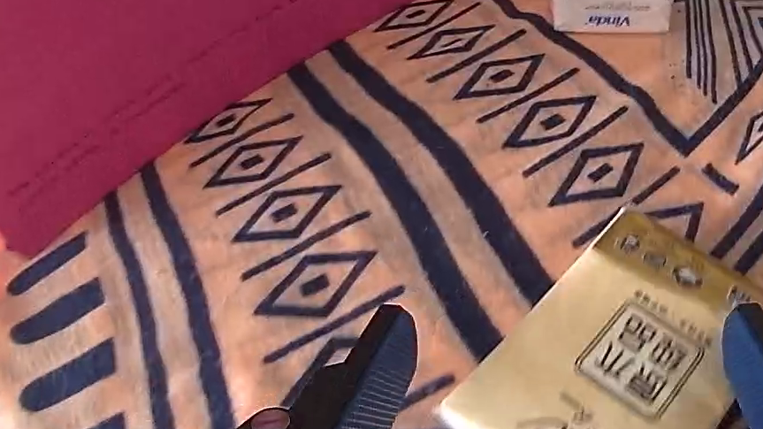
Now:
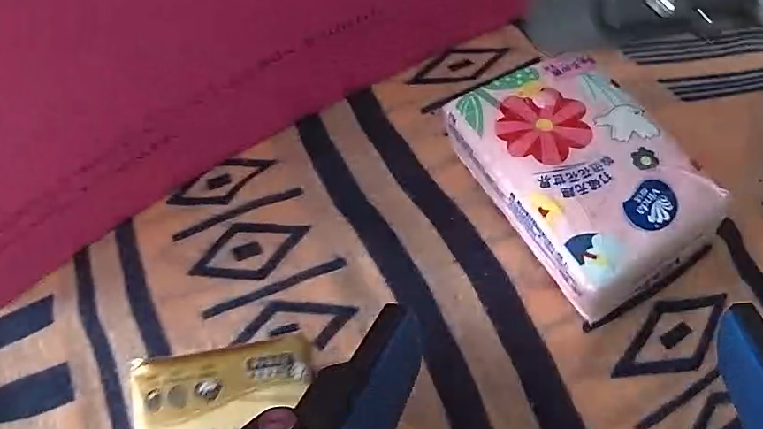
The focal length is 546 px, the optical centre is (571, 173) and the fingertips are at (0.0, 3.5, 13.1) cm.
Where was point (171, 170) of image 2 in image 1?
[186, 115]
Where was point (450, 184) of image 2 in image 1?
[413, 91]
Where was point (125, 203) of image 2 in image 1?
[150, 145]
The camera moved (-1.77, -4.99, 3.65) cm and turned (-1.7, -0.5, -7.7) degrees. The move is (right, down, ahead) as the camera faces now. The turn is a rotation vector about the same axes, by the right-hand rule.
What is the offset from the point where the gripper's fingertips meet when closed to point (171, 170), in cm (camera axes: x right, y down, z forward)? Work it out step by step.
In image 1: (186, 115)
Lens distortion: too large to triangulate
Depth: about 14.8 cm
Right of the camera: about -13.5 cm
Down from the camera: about -0.1 cm
Offset = (right, down, depth) - fingertips = (-13.5, -0.1, 14.8) - (0.0, 3.5, 13.1) = (-13.5, -3.6, 1.7) cm
Between the fingers? no
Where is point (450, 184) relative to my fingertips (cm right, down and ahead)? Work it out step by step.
In image 1: (413, 91)
Lens distortion: small
Without the rotation = (413, 91) rotated by (1.7, 0.5, 7.7) degrees = (431, 54)
Shift in y = 54 - 184 = -130 px
Pixels from centre = 54 - 173 = -119 px
Depth = (focal length * move down - pixels from centre * move ahead) / shift = (546 * (-4.99) - (-119) * 3.65) / (-130) = (-2724.54 - (-434.35)) / (-130) = -2290.19 / (-130) = 17.6 cm
Right of the camera = (x - centre x) * depth / focal length = (450 - 571) * 17.6 / 546 = -3.9 cm
Down from the camera = (y - centre y) * depth / focal length = (184 - 173) * 17.6 / 546 = 0.4 cm
Offset = (right, down, depth) - fingertips = (-3.9, 0.4, 17.6) - (0.0, 3.5, 13.1) = (-3.9, -3.1, 4.5) cm
Between the fingers? no
